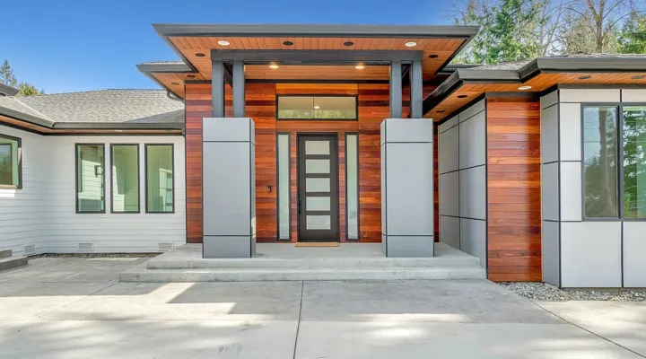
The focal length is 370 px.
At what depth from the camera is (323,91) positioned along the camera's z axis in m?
7.16

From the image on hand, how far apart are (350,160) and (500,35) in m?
14.6

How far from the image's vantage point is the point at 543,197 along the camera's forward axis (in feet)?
17.3

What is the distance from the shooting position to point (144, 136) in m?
8.13

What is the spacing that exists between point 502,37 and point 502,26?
1.79 feet

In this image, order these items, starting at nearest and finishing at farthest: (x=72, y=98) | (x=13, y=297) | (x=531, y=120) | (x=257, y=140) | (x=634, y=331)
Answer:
(x=634, y=331)
(x=13, y=297)
(x=531, y=120)
(x=257, y=140)
(x=72, y=98)

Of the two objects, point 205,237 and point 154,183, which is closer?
point 205,237

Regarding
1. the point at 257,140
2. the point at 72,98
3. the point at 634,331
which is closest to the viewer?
the point at 634,331

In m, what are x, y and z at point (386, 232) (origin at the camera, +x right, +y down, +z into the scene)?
(0.94, 0.78, 5.56)

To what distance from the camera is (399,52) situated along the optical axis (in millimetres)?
5664

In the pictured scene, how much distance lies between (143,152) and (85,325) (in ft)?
17.7

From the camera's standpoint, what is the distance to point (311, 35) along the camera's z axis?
514 centimetres

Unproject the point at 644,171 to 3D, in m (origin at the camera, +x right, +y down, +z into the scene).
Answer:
(4.25, -0.10, 4.92)

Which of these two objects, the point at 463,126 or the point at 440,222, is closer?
the point at 463,126

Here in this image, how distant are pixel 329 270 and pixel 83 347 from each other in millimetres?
3007

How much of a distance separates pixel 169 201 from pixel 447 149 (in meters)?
5.91

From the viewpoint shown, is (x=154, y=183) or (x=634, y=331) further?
(x=154, y=183)

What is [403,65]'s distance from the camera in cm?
595

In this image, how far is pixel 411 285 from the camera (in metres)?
4.80

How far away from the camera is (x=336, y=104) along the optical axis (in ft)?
23.7

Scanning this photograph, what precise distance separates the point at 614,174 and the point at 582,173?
1.35ft

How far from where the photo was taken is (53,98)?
9.73 meters

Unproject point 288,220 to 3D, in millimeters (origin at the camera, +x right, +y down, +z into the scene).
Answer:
(-655, 775, 7070)
